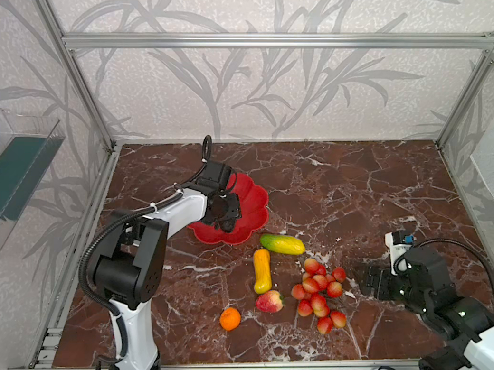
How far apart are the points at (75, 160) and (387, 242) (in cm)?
92.3
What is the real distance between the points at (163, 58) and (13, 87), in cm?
38.4
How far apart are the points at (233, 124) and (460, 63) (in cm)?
73.2
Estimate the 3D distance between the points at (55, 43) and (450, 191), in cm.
123.4
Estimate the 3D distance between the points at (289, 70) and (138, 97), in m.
0.490
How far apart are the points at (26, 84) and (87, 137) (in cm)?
31.3
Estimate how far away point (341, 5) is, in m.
0.918
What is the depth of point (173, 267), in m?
0.942
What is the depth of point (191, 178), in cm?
81.2
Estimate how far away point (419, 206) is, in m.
1.075
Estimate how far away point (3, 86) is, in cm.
77.6
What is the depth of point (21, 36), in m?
0.834
